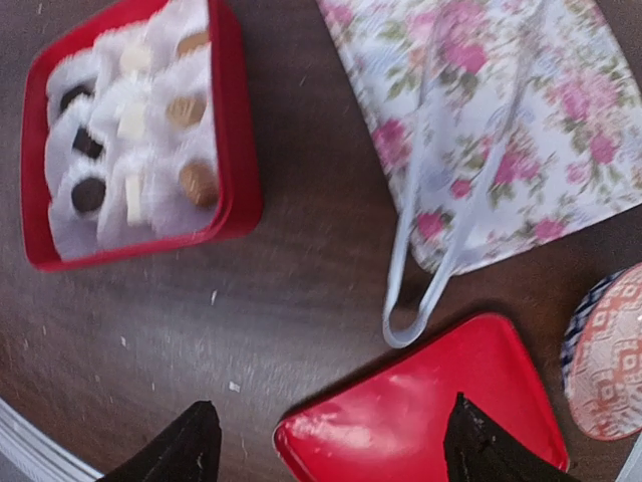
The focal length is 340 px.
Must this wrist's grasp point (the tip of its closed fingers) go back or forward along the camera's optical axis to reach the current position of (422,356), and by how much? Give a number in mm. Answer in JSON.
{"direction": "forward", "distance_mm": 114}

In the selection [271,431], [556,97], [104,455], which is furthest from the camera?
[104,455]

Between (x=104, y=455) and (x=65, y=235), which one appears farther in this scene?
(x=104, y=455)

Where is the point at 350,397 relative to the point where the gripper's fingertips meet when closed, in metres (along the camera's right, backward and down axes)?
(0.015, -0.120, 0.052)

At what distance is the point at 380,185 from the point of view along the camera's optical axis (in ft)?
0.690

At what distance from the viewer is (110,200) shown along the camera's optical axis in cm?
21.1

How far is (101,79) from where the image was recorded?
0.692ft

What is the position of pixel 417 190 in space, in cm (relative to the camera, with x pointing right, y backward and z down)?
(5.7, -20.5, -3.0)

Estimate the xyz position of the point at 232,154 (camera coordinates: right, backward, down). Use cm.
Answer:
(-5.1, -17.6, -4.6)

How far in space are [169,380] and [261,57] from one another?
256mm

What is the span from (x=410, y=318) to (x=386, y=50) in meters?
0.178

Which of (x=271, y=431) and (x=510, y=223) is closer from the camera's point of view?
(x=510, y=223)

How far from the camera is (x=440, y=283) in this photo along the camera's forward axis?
0.644ft

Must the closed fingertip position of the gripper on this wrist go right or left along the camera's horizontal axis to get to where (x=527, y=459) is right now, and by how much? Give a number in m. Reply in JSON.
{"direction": "right", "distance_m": 0.043}

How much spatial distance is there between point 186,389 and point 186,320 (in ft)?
0.190

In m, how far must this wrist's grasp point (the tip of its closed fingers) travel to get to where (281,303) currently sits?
0.133

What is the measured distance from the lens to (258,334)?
0.735 feet

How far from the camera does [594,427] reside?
14.4 centimetres

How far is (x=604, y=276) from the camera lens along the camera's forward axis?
189mm

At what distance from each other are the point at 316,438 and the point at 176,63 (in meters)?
0.285

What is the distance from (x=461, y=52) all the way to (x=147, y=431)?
1.289ft

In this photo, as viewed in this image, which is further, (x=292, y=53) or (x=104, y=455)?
(x=104, y=455)

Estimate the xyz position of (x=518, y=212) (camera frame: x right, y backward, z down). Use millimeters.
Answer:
(124, -195, -17)

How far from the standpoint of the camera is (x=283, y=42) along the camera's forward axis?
21.6 cm

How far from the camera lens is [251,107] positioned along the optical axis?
8.68 inches

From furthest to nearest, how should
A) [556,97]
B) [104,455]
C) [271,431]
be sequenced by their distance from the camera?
[104,455]
[271,431]
[556,97]

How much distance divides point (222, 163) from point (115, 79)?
14.7cm
